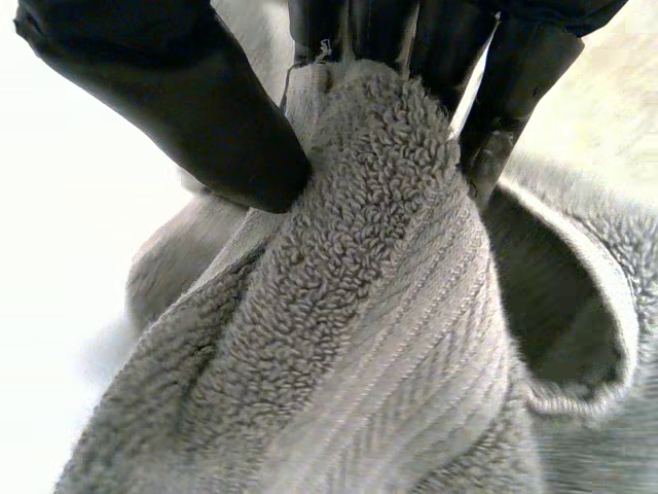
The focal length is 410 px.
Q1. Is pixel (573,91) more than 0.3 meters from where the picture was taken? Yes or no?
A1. Yes.

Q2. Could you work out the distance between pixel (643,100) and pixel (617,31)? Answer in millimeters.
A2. That's roughly 138 millimeters.

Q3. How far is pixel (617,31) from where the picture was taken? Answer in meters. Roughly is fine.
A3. 0.67 meters or so.

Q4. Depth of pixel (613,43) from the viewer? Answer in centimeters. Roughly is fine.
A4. I'd say 67 centimeters.

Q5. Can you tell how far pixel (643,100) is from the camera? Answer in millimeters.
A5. Somewhere near 621 millimeters.

